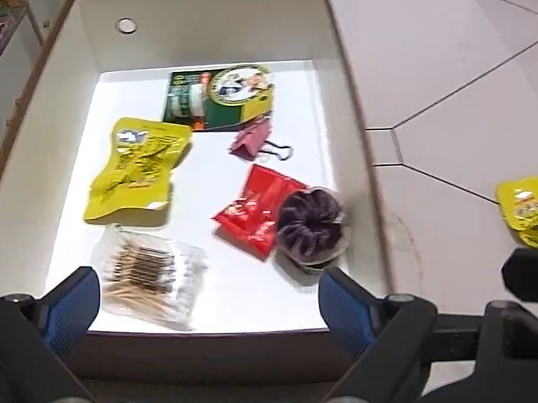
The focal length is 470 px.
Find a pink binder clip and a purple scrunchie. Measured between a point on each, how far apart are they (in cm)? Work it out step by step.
Pink binder clip: at (255, 144), depth: about 42.5 cm
Purple scrunchie: at (310, 226), depth: about 33.4 cm
Offset in the image plane: about 7.0 cm
Depth offset = 42.5 - 33.4 = 9.1 cm
Straight-line distance = sqrt(offset in the image plane^2 + depth offset^2) = sqrt(7.0^2 + 9.1^2) = 11.5 cm
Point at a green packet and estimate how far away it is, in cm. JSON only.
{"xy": [221, 91], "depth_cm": 48.1}
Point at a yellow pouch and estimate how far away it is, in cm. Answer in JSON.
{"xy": [136, 170], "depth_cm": 40.7}
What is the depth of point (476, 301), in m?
0.317
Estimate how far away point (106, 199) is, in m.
0.404
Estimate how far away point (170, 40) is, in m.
0.490
